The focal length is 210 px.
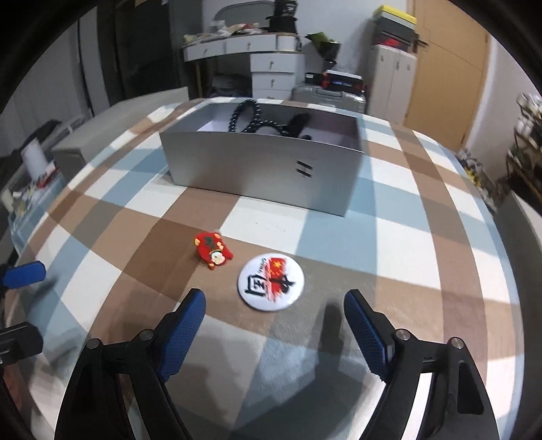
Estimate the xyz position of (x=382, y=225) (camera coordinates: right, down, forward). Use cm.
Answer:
(9.5, -0.9, 17.2)

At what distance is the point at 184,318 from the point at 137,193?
18.7cm

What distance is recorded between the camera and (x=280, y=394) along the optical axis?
0.09 metres

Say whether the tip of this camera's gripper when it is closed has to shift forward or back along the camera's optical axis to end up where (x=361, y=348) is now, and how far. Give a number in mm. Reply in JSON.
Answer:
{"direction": "back", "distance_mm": 46}

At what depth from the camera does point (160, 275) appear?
0.14 meters

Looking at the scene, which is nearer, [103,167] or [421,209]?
[421,209]

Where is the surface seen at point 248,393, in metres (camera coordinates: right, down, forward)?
(-0.016, 0.088, 0.090)

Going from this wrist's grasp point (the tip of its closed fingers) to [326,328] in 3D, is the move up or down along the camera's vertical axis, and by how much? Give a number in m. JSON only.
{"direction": "down", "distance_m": 0.020}

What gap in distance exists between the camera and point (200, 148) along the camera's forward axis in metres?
0.16

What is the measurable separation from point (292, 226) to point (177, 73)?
77.19 inches

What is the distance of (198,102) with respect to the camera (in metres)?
0.43

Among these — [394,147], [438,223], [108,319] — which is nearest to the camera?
[108,319]

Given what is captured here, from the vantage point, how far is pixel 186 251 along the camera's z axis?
151mm

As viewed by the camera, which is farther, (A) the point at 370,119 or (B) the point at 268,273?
(A) the point at 370,119

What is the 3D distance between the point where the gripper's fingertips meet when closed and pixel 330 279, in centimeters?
3.8

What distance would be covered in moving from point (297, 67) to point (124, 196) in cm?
154.3

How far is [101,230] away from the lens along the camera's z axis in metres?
0.16

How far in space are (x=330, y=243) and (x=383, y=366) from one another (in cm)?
10.8

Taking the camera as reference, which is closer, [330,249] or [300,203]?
[330,249]

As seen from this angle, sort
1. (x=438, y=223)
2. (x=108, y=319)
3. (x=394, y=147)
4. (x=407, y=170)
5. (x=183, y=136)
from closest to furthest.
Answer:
(x=108, y=319) → (x=183, y=136) → (x=438, y=223) → (x=407, y=170) → (x=394, y=147)

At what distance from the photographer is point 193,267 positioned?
142 millimetres

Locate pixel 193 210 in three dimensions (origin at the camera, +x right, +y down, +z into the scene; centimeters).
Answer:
(-7.6, -2.3, 18.0)

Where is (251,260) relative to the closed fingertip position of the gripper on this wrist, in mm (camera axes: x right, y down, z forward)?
(-19, -19, 13)

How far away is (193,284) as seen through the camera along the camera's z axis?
0.439 feet

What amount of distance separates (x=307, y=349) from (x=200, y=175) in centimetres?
17.2

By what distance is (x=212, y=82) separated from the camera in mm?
1421

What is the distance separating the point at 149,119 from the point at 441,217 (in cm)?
57.7
